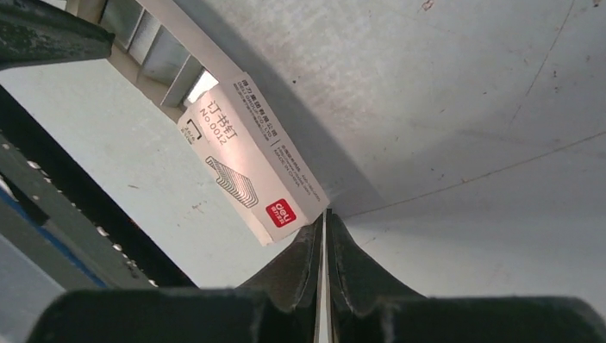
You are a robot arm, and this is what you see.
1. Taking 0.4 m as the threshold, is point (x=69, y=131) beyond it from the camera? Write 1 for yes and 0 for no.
0
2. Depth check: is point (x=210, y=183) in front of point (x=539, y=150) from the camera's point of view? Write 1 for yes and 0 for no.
0
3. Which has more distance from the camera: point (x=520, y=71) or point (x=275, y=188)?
point (x=275, y=188)
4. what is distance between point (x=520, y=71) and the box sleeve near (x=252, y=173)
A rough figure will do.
0.08 m
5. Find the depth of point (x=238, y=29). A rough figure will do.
0.12 m
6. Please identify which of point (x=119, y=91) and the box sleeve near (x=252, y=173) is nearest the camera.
the box sleeve near (x=252, y=173)
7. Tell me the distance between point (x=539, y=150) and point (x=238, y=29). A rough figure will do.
0.10 m
